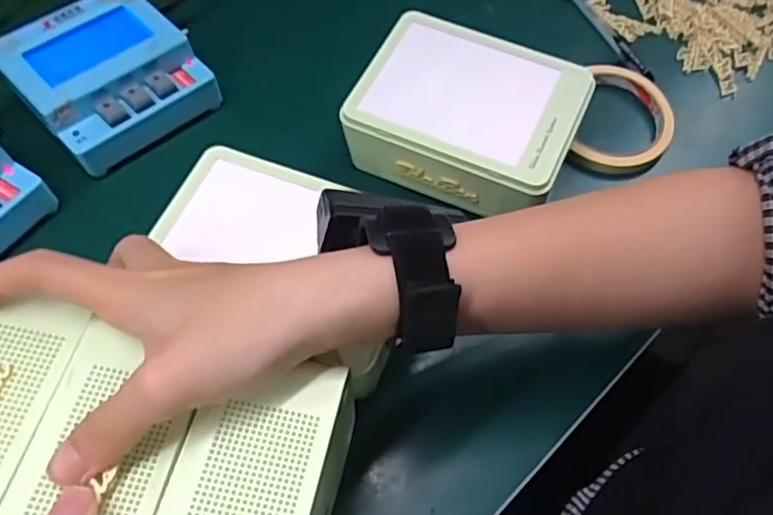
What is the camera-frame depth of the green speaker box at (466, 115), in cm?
41.6
